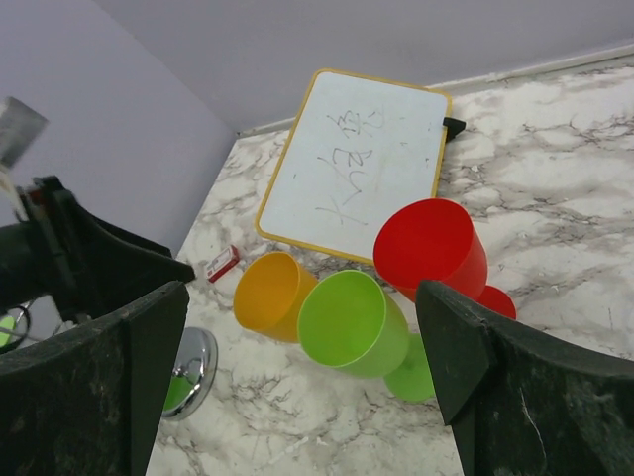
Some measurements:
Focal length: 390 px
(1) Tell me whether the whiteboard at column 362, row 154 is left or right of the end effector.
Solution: Right.
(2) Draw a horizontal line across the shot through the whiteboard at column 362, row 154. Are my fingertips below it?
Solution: Yes.
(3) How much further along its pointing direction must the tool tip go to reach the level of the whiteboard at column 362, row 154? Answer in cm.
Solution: 34.6 centimetres.
